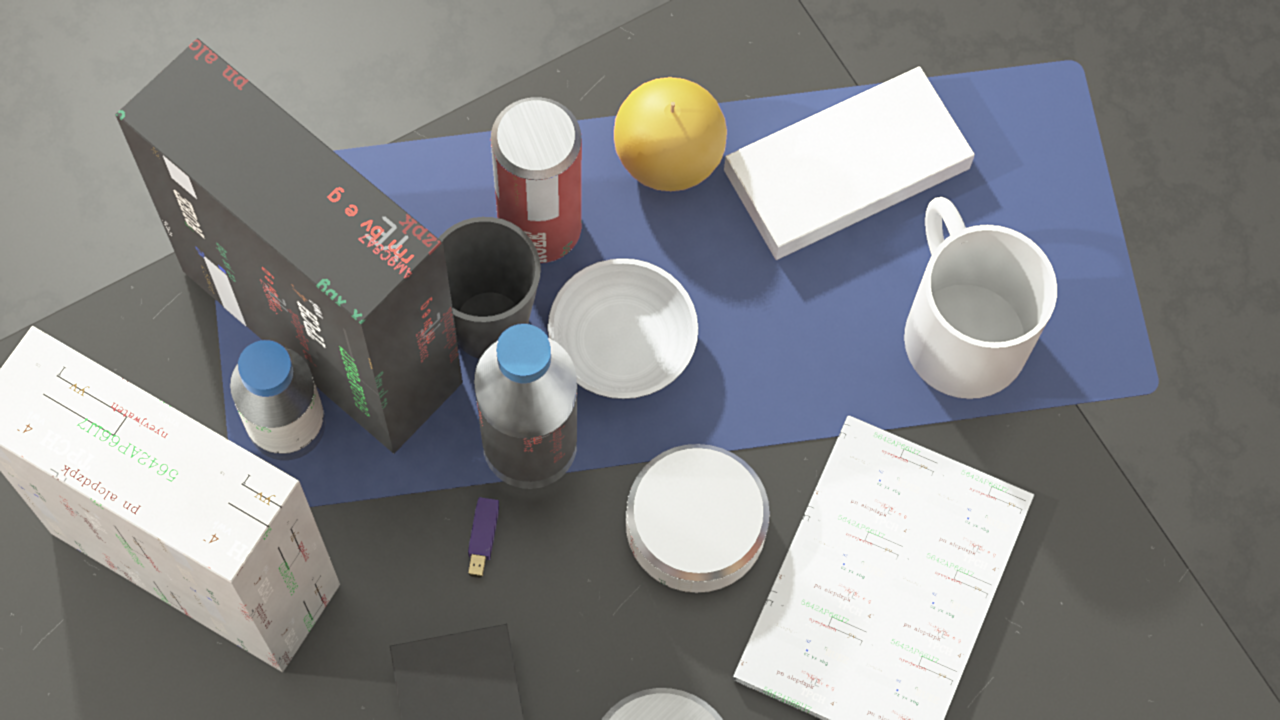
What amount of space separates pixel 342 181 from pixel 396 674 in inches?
11.56

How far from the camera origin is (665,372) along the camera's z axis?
4.552 feet

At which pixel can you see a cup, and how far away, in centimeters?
[489,279], 139.6 centimeters

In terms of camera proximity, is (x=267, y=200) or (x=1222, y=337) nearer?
(x=267, y=200)

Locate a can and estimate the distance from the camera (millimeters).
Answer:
(539,173), 1300 millimeters

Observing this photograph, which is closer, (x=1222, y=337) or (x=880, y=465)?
(x=880, y=465)

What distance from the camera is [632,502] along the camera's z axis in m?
1.336

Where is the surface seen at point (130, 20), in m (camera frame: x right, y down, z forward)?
(-0.539, -0.359, 2.376)

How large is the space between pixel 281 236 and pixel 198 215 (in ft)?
0.295

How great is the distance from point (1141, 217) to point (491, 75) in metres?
0.694

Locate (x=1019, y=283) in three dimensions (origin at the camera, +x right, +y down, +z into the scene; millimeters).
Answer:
(234, -47, 1385)

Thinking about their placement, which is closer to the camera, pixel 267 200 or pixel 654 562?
pixel 267 200

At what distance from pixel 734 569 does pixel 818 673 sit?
0.079 metres

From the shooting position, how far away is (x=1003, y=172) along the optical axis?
1.454m

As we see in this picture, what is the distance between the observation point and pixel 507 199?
1.344 metres

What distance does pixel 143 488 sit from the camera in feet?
3.766

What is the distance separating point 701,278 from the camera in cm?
142.3

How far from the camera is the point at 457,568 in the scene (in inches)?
53.33

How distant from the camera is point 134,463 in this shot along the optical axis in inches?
45.37
